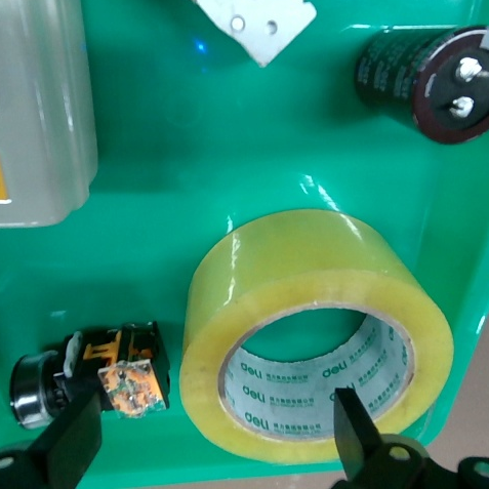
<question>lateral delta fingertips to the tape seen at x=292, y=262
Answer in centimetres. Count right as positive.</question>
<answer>3</answer>
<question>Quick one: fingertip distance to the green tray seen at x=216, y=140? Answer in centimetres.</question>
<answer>10</answer>
